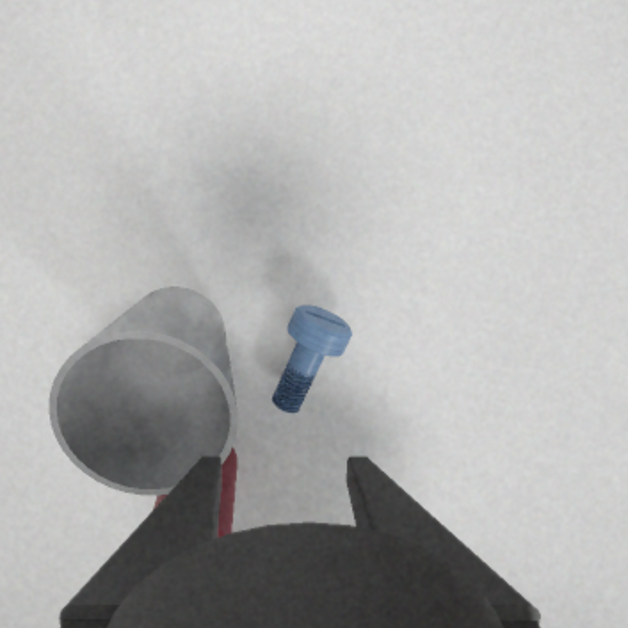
Measured at the fingertips, my distance to the cup seen at (x=148, y=394) is 110 millimeters.
To be level with the bolt seen at (x=314, y=342), the gripper must still advance 79 millimeters.
The TCP must translate sideways to align with the bolt seen at (x=314, y=342), by 18 millimeters to the right.
Aiming the tool tip at pixel (x=338, y=143) without moving forward requires 30 millimeters to the right and 96 millimeters up.
Taken left-right from the claw, pixel (x=292, y=61) is located 7 millimeters to the right.
The off-center distance of pixel (x=13, y=265) from the gripper centerline is 133 millimeters to the left.
The range from the camera to pixel (x=338, y=143) is 246 millimeters.
Counting only the direction the gripper points, pixel (x=292, y=61) is ahead of the jaw tips by 109 millimeters.
